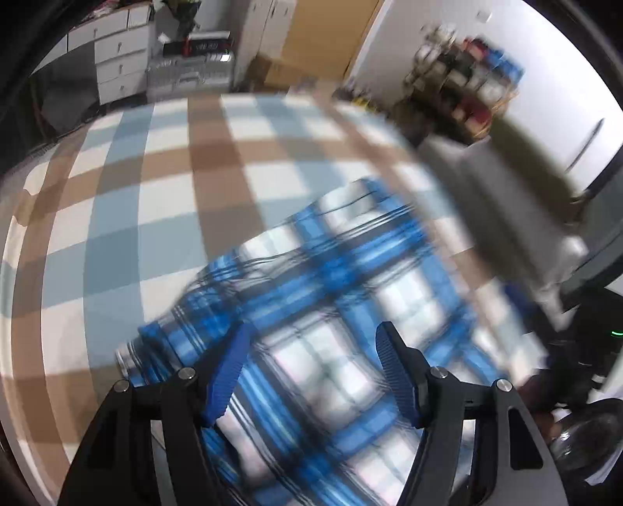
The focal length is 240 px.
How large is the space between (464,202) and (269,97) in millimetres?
397

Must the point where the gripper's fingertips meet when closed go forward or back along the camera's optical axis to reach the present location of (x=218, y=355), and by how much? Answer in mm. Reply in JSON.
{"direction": "back", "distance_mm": 48}

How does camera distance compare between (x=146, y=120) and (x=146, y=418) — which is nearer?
(x=146, y=418)

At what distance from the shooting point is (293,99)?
0.365 meters

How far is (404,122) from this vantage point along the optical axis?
1.303 metres

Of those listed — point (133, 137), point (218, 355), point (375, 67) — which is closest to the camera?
point (218, 355)

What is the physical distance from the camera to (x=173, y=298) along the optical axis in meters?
0.160

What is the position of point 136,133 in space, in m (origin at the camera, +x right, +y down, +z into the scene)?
(-0.225, -0.170, 0.214)

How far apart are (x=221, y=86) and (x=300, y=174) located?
1136 mm

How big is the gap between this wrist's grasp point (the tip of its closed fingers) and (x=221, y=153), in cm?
22.0

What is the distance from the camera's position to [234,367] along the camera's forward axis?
8.7 cm

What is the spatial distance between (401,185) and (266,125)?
8.51 inches

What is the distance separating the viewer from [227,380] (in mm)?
78

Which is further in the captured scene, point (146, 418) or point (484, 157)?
point (484, 157)

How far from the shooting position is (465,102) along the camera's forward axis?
2.994ft

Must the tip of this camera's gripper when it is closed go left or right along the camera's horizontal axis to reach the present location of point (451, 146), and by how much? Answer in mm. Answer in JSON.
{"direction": "right", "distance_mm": 307}

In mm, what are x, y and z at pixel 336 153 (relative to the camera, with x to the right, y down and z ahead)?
(36, -156, 310)

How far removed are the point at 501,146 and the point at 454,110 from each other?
1.033 meters

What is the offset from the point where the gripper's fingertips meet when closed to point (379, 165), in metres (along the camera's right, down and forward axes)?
(0.105, -0.188, 0.206)

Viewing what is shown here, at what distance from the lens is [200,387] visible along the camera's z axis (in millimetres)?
65

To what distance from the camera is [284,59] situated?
0.902 meters

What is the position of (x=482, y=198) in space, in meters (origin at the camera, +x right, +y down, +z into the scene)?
(0.310, -0.121, 0.342)

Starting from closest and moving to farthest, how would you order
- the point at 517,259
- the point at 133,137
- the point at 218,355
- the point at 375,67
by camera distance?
the point at 218,355 < the point at 133,137 < the point at 517,259 < the point at 375,67

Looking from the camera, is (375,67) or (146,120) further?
(375,67)

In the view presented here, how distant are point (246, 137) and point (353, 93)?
1.794 metres

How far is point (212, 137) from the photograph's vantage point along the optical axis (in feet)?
0.815

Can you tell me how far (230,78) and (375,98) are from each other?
1265 mm
